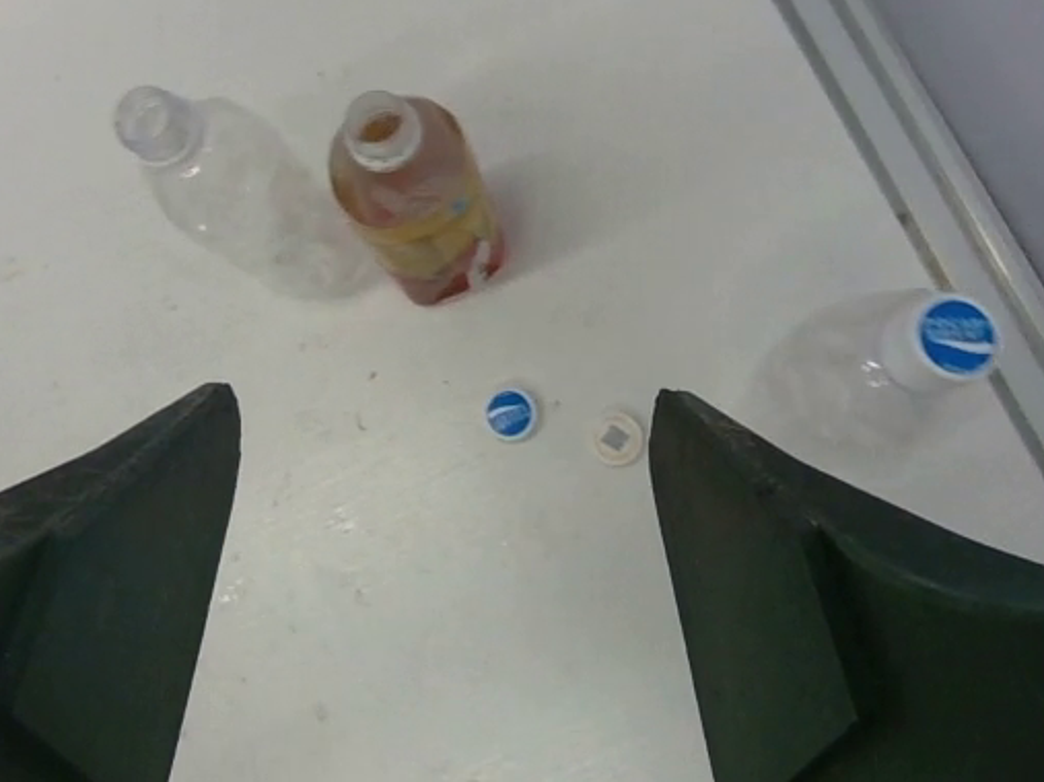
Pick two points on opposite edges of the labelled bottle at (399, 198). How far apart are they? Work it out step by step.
Actual size ~ 6.0 cm
Edges: (353, 220), (476, 164)
Apparent size = sqrt((476 - 353)**2 + (220 - 164)**2) = 135 px
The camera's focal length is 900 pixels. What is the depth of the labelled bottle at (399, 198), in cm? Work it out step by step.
Distance = focal length * actual size / apparent size = 900 * 6.0 / 135 = 40.0 cm
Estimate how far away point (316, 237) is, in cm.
45.8
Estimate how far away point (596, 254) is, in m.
0.520
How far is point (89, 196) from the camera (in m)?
0.565
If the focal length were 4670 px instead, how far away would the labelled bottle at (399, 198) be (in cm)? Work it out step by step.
Distance = focal length * actual size / apparent size = 4670 * 6.0 / 135 = 207.6 cm
